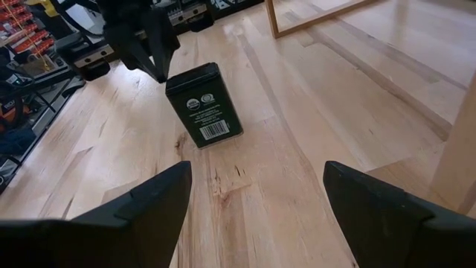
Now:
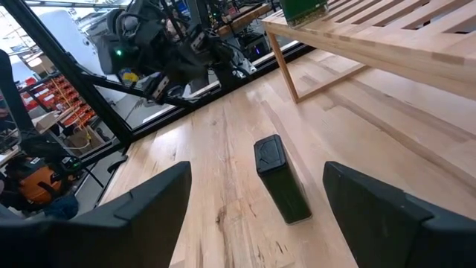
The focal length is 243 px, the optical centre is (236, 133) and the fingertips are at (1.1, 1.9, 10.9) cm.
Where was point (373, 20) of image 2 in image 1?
out of view
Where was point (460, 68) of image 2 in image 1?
out of view
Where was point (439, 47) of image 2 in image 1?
out of view
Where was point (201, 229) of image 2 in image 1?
[158, 153]
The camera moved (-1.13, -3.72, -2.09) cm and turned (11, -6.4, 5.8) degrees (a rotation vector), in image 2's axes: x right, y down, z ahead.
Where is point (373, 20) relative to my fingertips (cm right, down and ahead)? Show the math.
Match in image 1: out of view, so can't triangulate
Depth by eye ≈ 17.0 cm
Right of the camera = (x − centre x) × depth / focal length = (373 − 236) × 17.0 / 243 = 9.6 cm
Down from the camera = (y − centre y) × depth / focal length = (20 − 133) × 17.0 / 243 = -7.9 cm
From the fingertips = (right, down, depth) − fingertips = (9.6, -7.9, 17.0) − (1.1, 1.9, 10.9) = (8.5, -9.8, 6.1) cm
Between the fingers? no
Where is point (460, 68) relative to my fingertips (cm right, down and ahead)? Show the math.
Match in image 1: out of view, so can't triangulate
Depth by eye ≈ 9.5 cm
Right of the camera = (x − centre x) × depth / focal length = (460 − 236) × 9.5 / 243 = 8.8 cm
Down from the camera = (y − centre y) × depth / focal length = (68 − 133) × 9.5 / 243 = -2.5 cm
From the fingertips = (right, down, depth) − fingertips = (8.8, -2.5, 9.5) − (1.1, 1.9, 10.9) = (7.7, -4.4, -1.4) cm
Between the fingers? no
